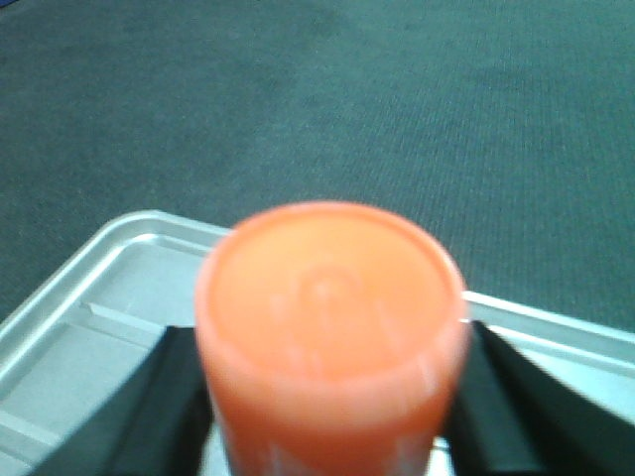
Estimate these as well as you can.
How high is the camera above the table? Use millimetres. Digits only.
145
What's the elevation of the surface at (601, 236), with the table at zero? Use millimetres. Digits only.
0
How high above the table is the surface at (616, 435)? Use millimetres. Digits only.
80
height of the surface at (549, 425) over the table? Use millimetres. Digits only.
77
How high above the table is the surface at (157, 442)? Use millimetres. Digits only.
73
